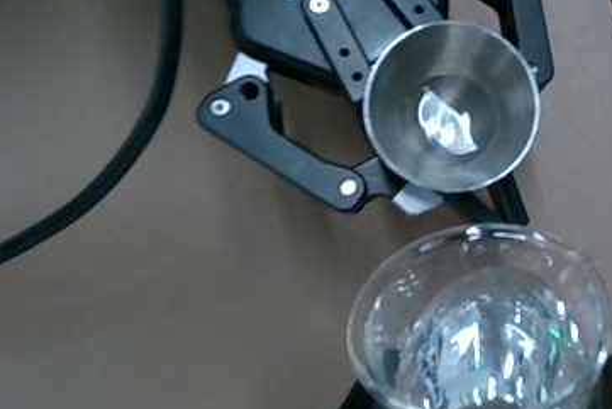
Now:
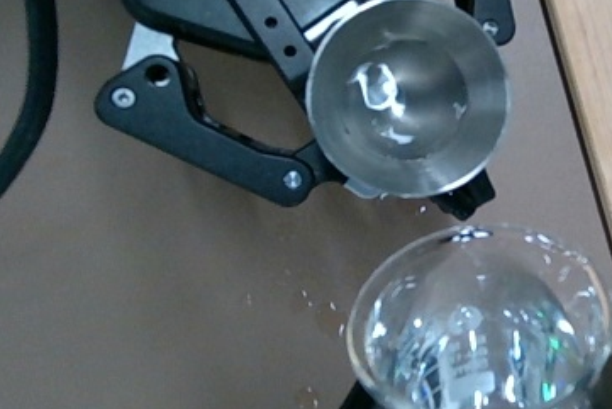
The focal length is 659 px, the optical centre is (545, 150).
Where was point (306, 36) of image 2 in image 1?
moved
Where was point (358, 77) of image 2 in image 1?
moved
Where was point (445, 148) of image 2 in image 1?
moved
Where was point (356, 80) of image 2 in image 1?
moved
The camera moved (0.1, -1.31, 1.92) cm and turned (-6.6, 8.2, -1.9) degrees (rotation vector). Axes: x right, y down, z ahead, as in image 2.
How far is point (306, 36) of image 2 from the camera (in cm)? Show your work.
In image 1: it moved, so can't triangulate
Depth by eye ≈ 15.8 cm
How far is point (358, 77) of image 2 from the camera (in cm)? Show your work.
In image 1: it moved, so can't triangulate
Depth by eye ≈ 15.8 cm
